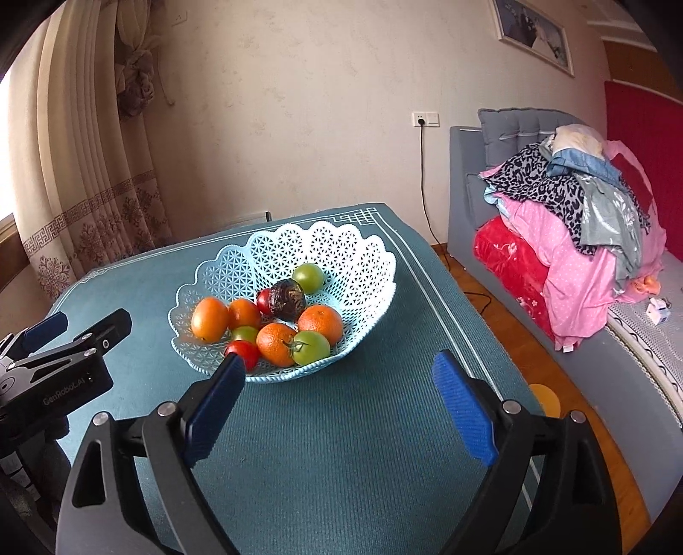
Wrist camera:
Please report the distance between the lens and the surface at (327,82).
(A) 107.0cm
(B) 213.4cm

A

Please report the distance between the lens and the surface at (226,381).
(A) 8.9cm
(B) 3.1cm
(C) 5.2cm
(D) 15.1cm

A

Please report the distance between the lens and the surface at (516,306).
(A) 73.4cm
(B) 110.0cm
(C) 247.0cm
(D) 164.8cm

B

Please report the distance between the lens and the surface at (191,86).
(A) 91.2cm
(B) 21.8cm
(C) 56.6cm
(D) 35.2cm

A

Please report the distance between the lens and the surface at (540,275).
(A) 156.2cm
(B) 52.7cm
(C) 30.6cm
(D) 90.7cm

D

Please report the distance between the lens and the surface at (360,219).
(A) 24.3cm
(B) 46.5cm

B

